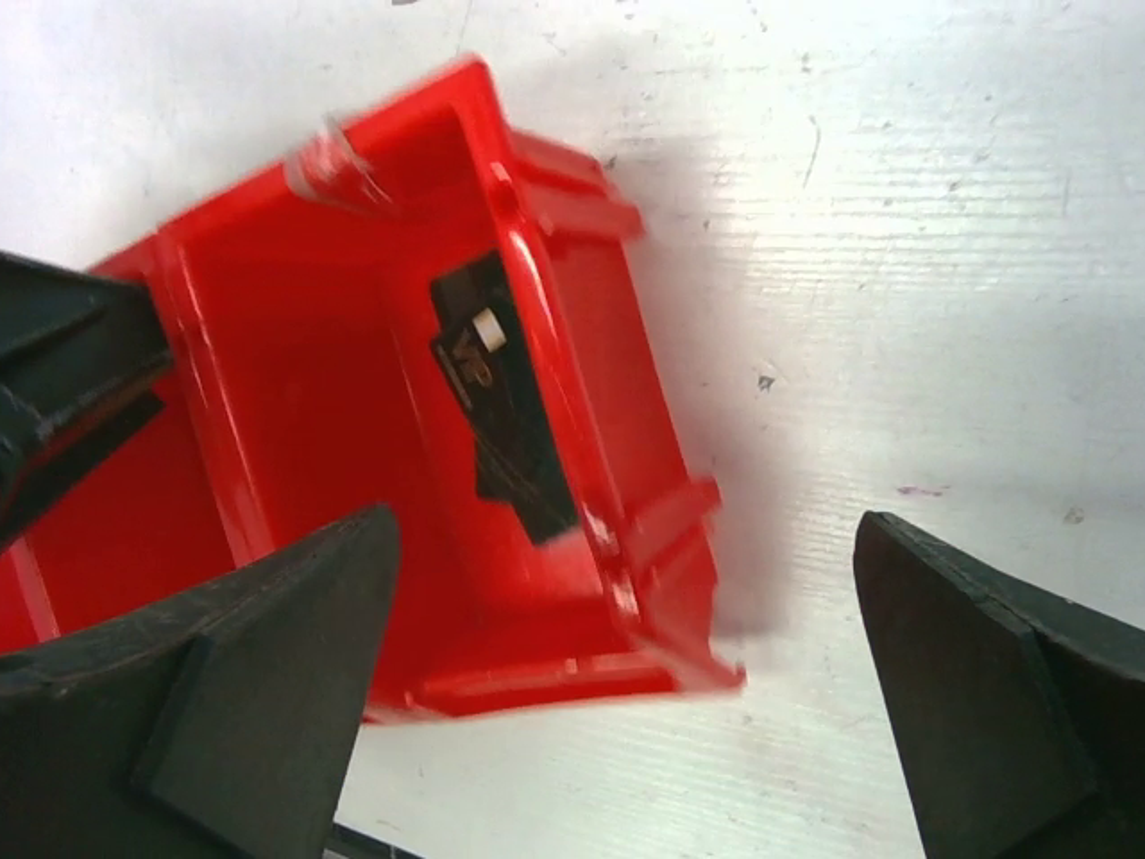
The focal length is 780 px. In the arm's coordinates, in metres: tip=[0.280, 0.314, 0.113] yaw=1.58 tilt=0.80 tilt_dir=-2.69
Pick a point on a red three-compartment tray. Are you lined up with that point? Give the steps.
Red three-compartment tray: at (312, 428)
Going straight down, the gripper lands at: (765, 435)
Error right in the image ≈ -0.135 m
Error up in the image ≈ 0.002 m
Image right, in the arm's axes = (cos(yaw), sin(yaw)) = (cos(1.58), sin(1.58)) = (-0.009, 1.000)
Image up, in the arm's axes = (-sin(yaw), cos(yaw)) = (-1.000, -0.009)
Move = error right × image right + error up × image up = -0.135 × (-0.009, 1.000) + 0.002 × (-1.000, -0.009) = (-0.001, -0.135) m
New position = tip + move = (0.280, 0.314) + (-0.001, -0.135) = (0.279, 0.179) m
Length of the move = √((-0.001)² + (-0.135)²) = 0.135 m
Lined up (within 0.02 m)? 0.135 ≥ 0.02, so no
